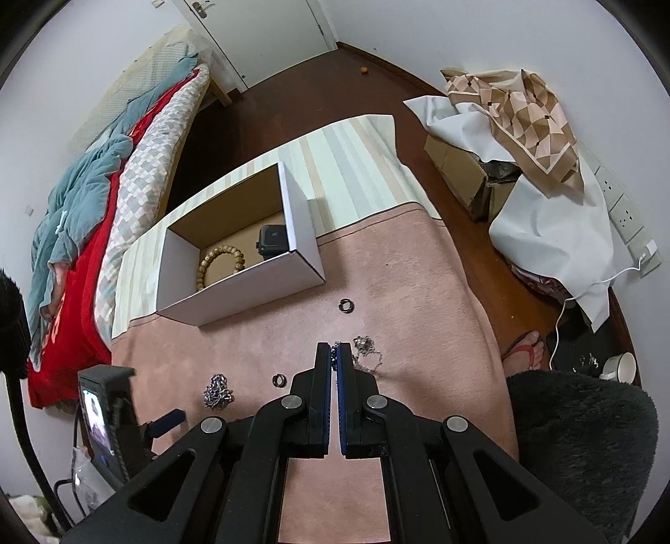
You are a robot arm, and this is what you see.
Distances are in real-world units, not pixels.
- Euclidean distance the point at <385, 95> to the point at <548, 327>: 1.253 meters
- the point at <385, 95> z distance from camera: 1.049 meters
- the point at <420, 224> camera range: 0.248 meters
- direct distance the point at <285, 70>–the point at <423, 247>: 2.338 meters
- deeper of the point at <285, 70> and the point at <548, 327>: the point at <285, 70>
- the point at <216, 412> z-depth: 0.244 meters
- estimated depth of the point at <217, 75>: 1.447 meters
